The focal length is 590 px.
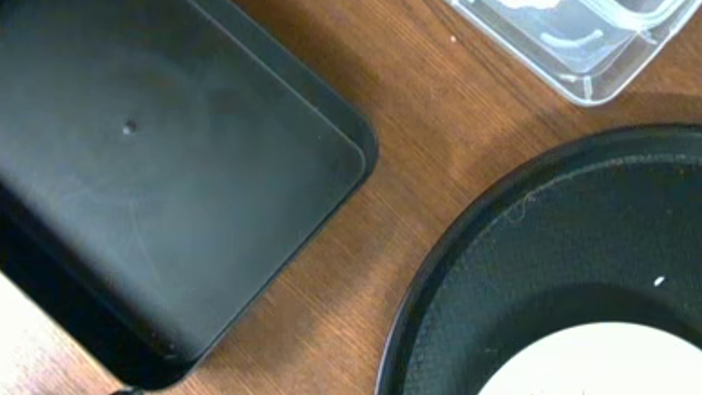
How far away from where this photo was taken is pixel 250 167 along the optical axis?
36.6cm

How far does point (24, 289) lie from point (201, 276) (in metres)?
0.087

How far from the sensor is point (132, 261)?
0.364 m

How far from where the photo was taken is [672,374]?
317mm

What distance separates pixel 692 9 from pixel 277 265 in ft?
0.990

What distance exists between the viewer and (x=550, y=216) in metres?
0.345

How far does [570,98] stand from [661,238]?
104mm

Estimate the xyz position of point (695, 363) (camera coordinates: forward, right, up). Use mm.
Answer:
(311, 199, -96)

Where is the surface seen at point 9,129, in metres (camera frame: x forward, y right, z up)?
(0.383, -0.200, 0.040)

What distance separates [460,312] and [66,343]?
0.227m

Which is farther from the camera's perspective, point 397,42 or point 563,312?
point 397,42

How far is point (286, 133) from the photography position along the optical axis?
36.6 cm

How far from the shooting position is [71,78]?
38.4cm

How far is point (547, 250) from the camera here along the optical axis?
343mm

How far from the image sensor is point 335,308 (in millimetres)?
352

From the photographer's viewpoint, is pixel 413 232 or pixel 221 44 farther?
pixel 221 44

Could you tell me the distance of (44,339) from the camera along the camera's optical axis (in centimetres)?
36.3

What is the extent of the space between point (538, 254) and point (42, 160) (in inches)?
11.83

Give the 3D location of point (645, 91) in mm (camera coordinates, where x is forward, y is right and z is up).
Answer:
(356, 189, 69)

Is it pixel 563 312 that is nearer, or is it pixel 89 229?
pixel 563 312

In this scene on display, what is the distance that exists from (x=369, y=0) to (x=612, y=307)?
9.60 inches
